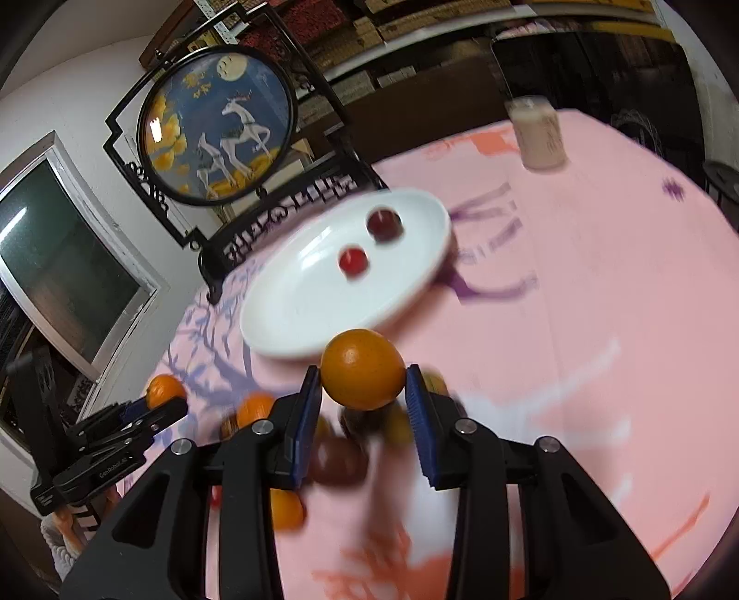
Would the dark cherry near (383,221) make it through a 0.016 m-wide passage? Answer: No.
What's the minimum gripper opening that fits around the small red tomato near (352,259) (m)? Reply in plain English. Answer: Looks like 0.031 m.
